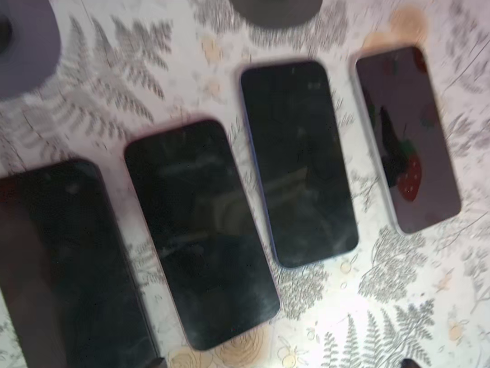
Test: the black phone at (184,173) width greater than 10 cm? No.
Can you see whether the purple-cased phone at (397,92) or the black phone at (184,173) is farther from the camera? It's the purple-cased phone.
Guess the length of the black phone at (184,173). I make the black phone at (184,173) about 14.4 cm.
Please compute the straight-line distance between the black phone at (184,173) and the purple-cased phone at (397,92). Just about 18.7 cm.
